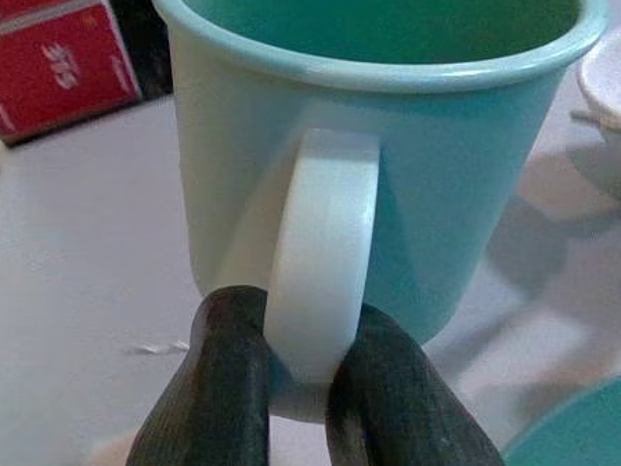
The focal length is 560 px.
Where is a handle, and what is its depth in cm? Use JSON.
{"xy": [322, 244], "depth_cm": 7.6}
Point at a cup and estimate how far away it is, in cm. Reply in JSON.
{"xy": [369, 73], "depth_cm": 7.9}
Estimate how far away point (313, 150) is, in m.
0.084
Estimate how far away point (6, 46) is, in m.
0.513
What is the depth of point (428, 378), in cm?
6.9
